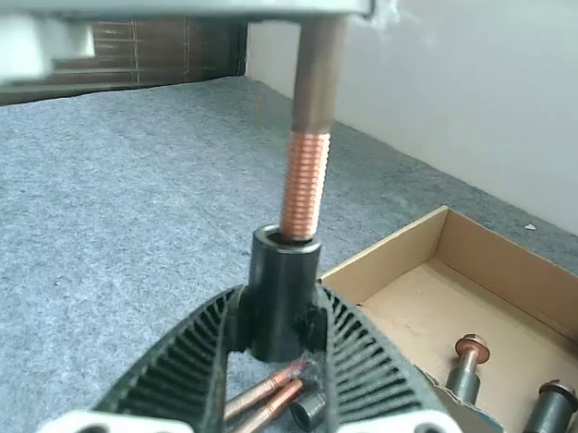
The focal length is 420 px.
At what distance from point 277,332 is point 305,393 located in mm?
142

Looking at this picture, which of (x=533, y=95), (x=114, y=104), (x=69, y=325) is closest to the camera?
(x=69, y=325)

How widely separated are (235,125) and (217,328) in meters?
0.51

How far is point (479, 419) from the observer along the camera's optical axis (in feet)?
0.62

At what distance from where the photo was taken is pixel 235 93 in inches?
27.57

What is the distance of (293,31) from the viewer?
2.141ft

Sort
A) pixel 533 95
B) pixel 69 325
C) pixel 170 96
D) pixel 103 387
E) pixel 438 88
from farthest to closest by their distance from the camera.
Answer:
pixel 170 96 → pixel 438 88 → pixel 533 95 → pixel 69 325 → pixel 103 387

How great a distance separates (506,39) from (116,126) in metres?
0.46

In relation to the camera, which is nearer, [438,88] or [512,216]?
[512,216]

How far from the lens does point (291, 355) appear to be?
116 mm

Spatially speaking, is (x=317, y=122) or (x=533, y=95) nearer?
(x=317, y=122)

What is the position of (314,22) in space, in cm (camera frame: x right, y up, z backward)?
(0.6, 4.3, -9.3)

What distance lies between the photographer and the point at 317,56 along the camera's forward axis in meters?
0.10

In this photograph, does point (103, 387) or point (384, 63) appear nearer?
point (103, 387)

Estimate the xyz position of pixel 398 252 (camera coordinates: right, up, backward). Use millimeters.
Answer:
(83, -27, -312)

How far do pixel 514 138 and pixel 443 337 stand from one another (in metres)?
0.26

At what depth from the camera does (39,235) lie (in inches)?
13.51

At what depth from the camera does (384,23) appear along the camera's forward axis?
0.52 meters

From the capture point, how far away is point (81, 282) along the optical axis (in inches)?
11.93

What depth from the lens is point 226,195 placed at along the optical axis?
0.42 meters

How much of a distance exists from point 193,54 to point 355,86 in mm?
302

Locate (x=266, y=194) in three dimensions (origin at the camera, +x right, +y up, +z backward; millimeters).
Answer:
(-23, 23, -433)

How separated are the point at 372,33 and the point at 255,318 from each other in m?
0.52
